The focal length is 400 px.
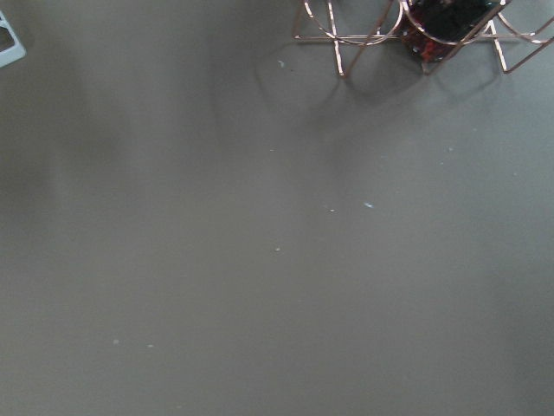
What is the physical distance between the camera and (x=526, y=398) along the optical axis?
0.357 m

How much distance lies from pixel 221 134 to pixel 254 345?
0.606 feet

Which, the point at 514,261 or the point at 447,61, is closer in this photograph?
the point at 514,261

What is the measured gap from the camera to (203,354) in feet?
1.068

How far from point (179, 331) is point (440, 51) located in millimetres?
346

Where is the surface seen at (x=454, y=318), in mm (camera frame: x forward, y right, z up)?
(362, 159, -97)

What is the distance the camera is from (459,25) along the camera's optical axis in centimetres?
35.3

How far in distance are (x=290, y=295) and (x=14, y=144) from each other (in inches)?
10.38

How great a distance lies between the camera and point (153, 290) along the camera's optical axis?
12.95 inches

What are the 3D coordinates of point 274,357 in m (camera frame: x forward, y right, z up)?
(0.333, -0.002, -0.122)

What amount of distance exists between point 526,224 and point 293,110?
0.252 m

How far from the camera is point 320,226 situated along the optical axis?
36.0 cm

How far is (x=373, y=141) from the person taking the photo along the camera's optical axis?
0.384 metres

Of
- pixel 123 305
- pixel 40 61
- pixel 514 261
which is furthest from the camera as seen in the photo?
pixel 514 261

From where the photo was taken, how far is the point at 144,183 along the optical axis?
344 millimetres

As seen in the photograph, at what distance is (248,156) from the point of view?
1.190 feet

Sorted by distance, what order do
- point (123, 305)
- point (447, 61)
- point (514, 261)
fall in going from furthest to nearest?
1. point (447, 61)
2. point (514, 261)
3. point (123, 305)

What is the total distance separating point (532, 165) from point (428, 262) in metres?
0.156

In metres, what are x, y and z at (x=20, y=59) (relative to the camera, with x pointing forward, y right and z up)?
(0.348, -0.224, 0.131)

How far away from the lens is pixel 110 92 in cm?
35.5

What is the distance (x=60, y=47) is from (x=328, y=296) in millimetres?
323

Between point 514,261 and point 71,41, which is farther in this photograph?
point 514,261
